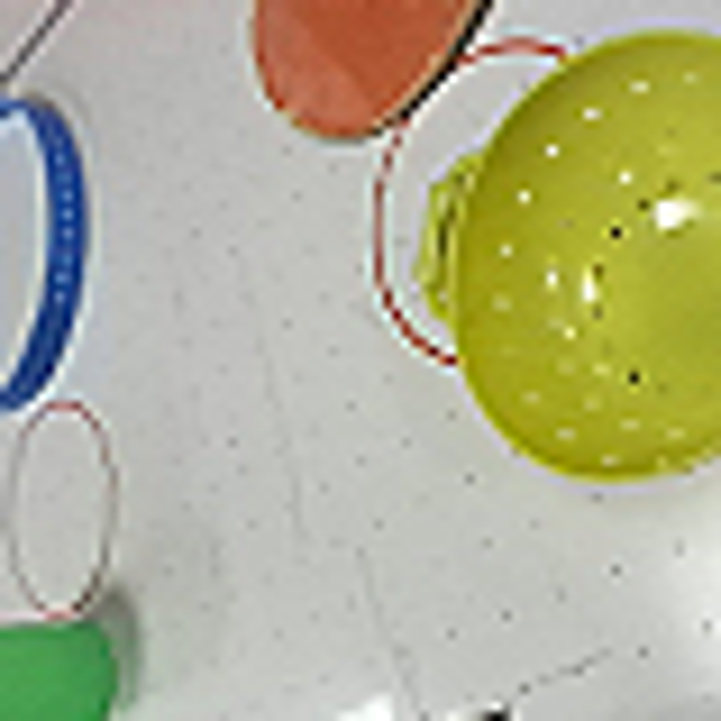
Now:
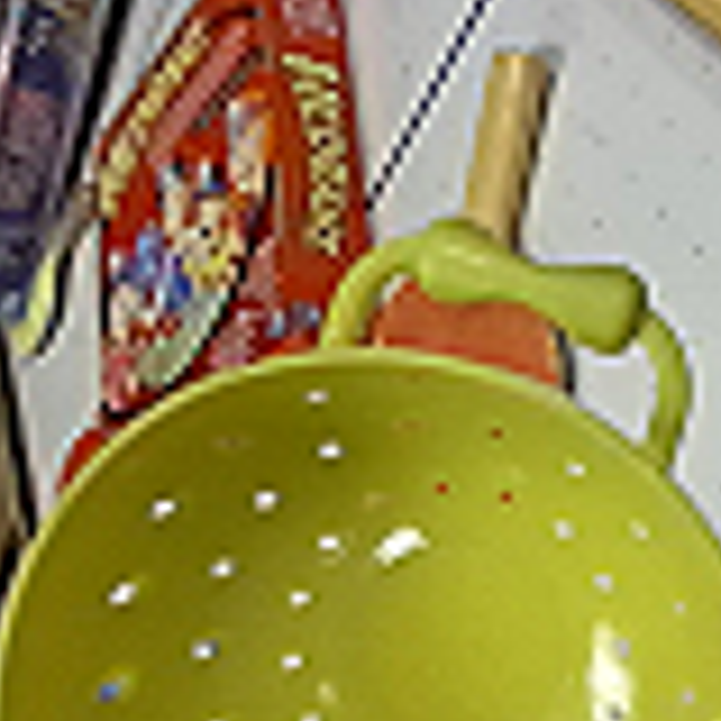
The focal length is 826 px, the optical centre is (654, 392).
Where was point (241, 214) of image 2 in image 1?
out of view
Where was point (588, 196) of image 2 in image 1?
out of view
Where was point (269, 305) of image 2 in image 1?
out of view
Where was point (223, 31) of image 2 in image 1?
out of view
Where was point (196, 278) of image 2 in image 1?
out of view
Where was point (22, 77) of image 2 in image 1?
out of view
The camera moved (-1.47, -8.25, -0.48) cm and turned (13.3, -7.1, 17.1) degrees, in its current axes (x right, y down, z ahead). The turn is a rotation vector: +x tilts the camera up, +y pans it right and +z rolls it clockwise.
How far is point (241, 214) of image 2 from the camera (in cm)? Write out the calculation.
In image 1: out of view, so can't triangulate
Depth by eye ≈ 45.9 cm
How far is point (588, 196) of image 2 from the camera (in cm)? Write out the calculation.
In image 1: out of view, so can't triangulate
Depth by eye ≈ 35.4 cm
